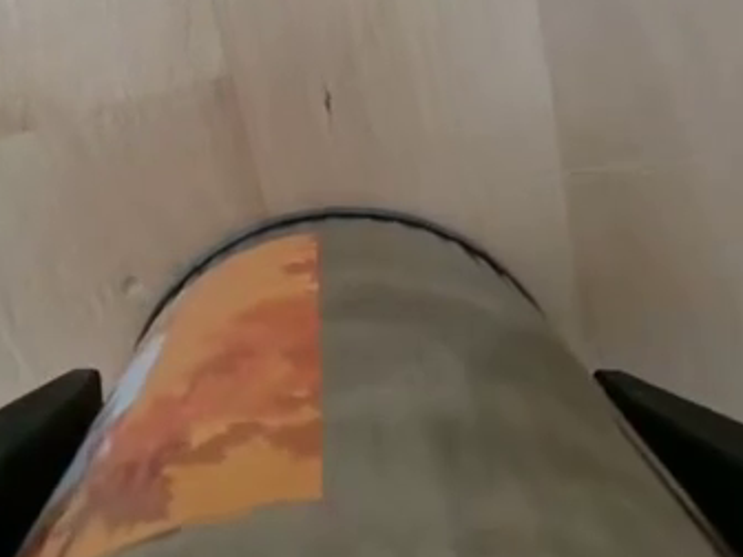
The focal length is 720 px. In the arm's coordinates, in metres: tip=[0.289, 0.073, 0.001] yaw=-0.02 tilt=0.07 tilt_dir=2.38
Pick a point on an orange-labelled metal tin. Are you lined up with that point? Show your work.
Orange-labelled metal tin: at (332, 465)
Where the gripper would land: (350, 356)
Offset right in the picture ≈ -0.003 m
Offset up in the picture ≈ 0.018 m (measured in the arm's xy plane; from this camera angle, the point appears below the landing spot)
Picture right, in the arm's axes = (cos(yaw), sin(yaw)) = (cos(-0.02), sin(-0.02)) = (1.000, -0.020)
Picture up, in the arm's axes = (-sin(yaw), cos(yaw)) = (0.020, 1.000)
Move = offset right × picture right + offset up × picture up = -0.003 × (1.000, -0.020) + 0.018 × (0.020, 1.000) = (-0.003, 0.018) m
Target = tip + move = (0.289, 0.073) + (-0.003, 0.018) = (0.286, 0.091) m
Distance to move = √((-0.003)² + 0.018²) = 0.018 m
Lined up (within 0.02 m)? 0.018 < 0.02, so yes
